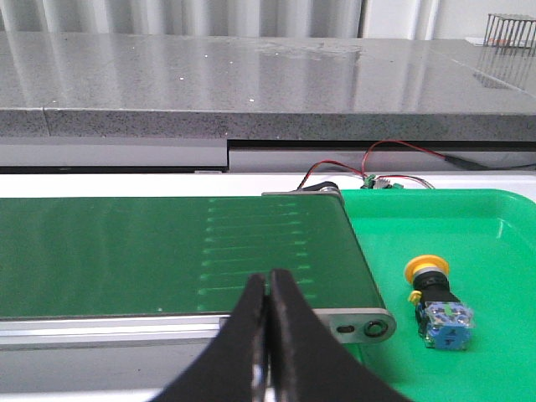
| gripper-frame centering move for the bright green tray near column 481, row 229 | 22.8 centimeters right, 12.2 centimeters down. |
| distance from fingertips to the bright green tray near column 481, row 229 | 39.5 centimeters. |
